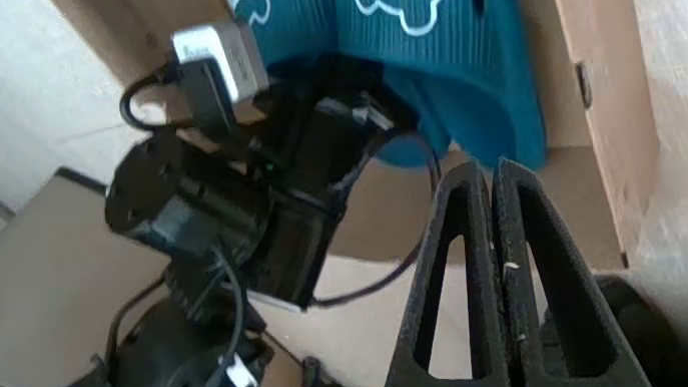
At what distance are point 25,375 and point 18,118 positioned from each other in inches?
13.93

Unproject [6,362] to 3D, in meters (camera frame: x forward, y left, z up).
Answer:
(0.835, 0.401, -0.204)

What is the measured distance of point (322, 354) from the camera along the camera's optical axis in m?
1.103

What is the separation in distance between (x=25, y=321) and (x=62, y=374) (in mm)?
85

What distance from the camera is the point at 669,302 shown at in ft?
1.898

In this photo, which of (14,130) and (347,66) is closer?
(347,66)

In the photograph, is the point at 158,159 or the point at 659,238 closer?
the point at 158,159

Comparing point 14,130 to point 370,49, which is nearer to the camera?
point 370,49

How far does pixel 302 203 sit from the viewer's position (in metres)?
0.390

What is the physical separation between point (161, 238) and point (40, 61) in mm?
544

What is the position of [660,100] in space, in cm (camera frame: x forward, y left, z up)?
(43.2, -22.6, 6.7)

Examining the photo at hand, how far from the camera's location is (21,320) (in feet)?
2.841

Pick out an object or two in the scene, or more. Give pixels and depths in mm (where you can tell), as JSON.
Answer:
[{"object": "slippers", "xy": [414, 29], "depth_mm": 383}, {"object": "box wall", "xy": [584, 40]}]

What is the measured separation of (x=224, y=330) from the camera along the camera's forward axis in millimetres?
387

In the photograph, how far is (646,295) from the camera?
58.7 centimetres

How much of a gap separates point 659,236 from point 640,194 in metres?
0.171

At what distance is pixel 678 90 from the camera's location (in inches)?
16.54

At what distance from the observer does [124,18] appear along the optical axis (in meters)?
0.497
